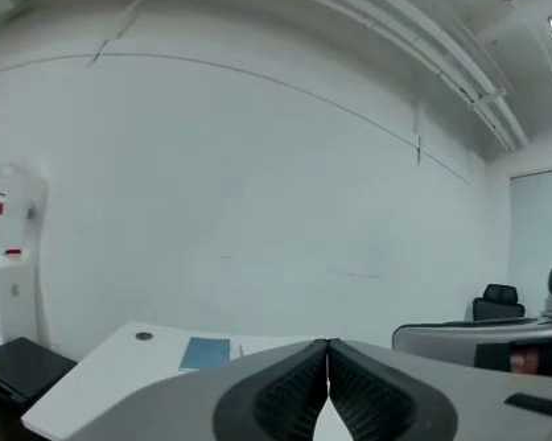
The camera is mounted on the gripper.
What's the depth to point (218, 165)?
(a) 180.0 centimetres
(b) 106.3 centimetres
(b) 106.3 centimetres
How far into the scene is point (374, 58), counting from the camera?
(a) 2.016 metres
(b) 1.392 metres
(b) 1.392 metres
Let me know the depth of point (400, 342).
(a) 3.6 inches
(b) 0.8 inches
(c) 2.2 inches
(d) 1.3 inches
(a) 3.6 inches
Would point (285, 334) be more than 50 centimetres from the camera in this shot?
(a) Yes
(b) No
(a) Yes
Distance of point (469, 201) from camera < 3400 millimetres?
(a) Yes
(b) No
(a) Yes
